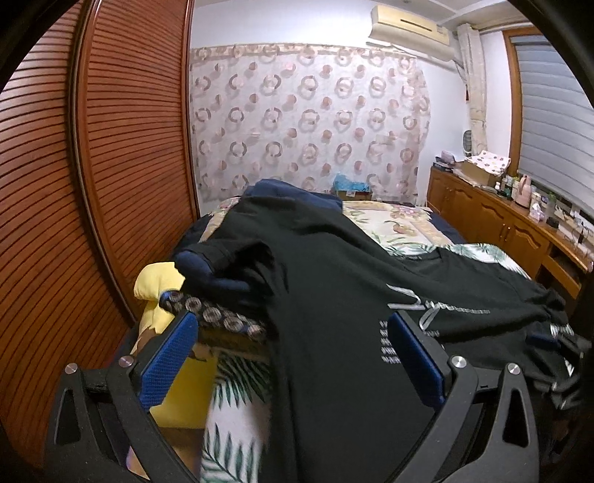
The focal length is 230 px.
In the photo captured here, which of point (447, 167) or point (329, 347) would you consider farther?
point (447, 167)

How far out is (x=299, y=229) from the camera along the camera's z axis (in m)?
0.259

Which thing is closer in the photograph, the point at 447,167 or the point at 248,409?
the point at 248,409

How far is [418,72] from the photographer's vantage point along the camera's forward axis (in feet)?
4.638

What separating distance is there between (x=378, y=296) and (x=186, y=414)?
312mm

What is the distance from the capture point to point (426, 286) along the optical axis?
290mm

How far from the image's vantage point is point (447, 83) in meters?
1.414

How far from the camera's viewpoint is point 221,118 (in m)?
1.717

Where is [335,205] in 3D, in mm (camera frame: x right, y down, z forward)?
(71, -71, 363)

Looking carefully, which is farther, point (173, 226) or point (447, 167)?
point (447, 167)

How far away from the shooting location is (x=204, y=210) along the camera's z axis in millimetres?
2153

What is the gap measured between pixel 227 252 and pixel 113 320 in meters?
0.628

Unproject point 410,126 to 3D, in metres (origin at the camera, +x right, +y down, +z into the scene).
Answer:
(1.104, -1.140, 1.701)

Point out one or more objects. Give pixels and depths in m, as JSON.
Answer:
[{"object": "bed", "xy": [238, 401], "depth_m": 0.187}, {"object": "patterned dark cloth", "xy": [215, 316], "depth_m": 0.194}, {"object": "navy garment", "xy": [290, 190], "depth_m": 0.364}]

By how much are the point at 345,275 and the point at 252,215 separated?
0.125 m

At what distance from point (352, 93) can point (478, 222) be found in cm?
149.7

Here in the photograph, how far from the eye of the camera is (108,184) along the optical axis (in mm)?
489

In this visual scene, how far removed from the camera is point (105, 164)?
46.2cm
